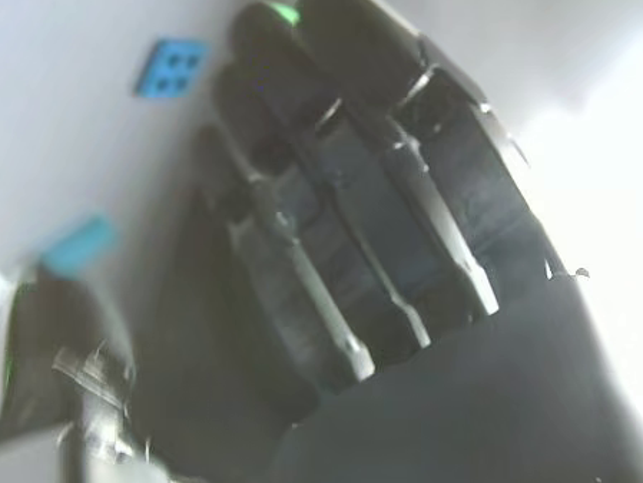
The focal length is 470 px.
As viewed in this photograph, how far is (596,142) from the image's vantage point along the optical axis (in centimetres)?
40.3

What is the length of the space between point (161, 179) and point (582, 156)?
399 mm

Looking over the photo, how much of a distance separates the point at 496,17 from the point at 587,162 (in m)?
0.15

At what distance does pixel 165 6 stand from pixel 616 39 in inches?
13.05

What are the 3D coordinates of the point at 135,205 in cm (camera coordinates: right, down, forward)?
(-17.3, -3.2, 48.1)

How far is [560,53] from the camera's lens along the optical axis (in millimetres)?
378

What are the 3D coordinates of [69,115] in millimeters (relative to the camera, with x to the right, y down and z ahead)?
(-157, -78, 331)

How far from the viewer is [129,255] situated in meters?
0.55

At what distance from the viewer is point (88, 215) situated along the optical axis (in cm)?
43.1

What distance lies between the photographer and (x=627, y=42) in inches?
13.95

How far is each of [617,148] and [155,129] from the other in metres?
0.40

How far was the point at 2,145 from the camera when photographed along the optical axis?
0.30 m

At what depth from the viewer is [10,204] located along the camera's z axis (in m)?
0.35

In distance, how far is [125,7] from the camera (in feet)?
1.00

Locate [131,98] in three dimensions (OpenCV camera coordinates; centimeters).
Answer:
(-13.3, -10.0, 36.8)

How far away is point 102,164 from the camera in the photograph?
397 millimetres
